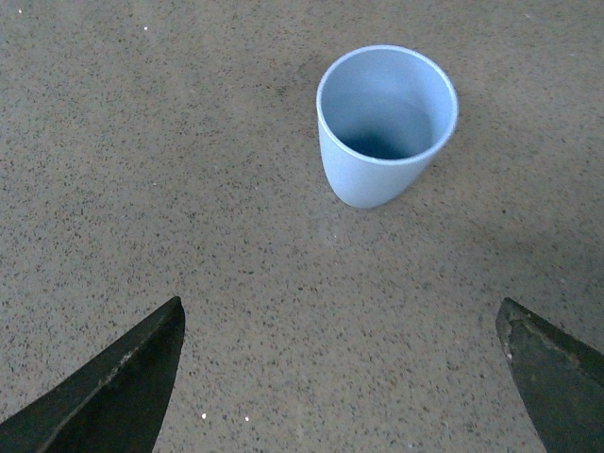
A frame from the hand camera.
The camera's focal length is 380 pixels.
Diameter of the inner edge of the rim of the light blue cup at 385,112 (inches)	3.0 in
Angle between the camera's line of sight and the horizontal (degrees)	70 deg
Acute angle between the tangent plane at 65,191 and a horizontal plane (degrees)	0 deg
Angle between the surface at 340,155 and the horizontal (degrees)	85 deg
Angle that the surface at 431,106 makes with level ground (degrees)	84 deg
